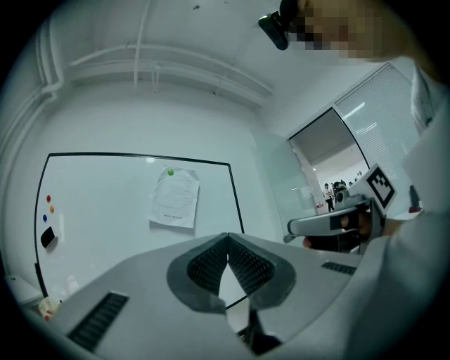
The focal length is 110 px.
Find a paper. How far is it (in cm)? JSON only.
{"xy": [174, 200], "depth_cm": 47.0}
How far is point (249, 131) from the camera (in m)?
1.680
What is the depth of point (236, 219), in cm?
62.7
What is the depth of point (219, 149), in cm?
118.0
